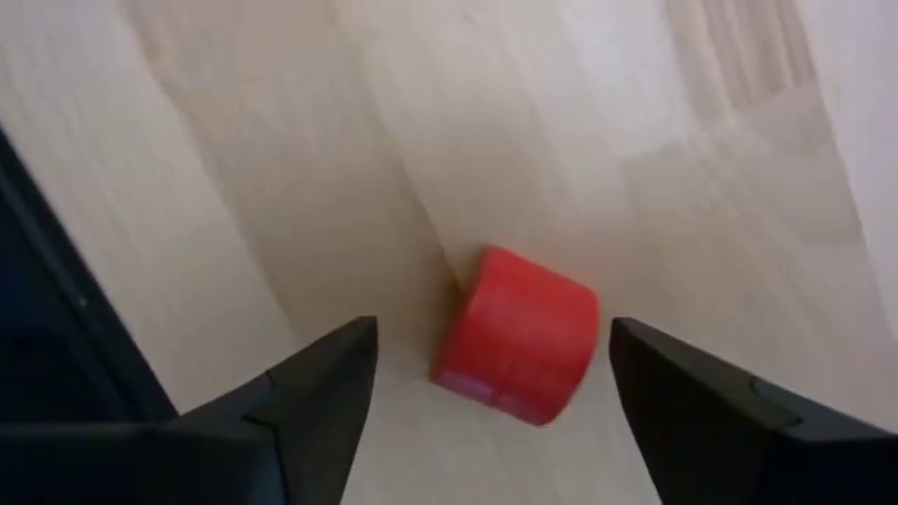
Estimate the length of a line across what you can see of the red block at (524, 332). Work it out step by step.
Real size ≈ 3.4 cm
Edge pixels: (490, 406), (552, 272)
Size in pixels = √((552 - 490)² + (406 - 272)²) = 148 px
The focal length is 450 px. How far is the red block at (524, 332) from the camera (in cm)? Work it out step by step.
Distance = focal length × real size / size in pixels = 450 × 3.4 / 148 = 10.3 cm
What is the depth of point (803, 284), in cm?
10.9
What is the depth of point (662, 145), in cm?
10.4
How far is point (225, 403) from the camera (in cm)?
6.4
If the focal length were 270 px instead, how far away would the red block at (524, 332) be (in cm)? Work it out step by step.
Distance = focal length × real size / size in pixels = 270 × 3.4 / 148 = 6.2 cm
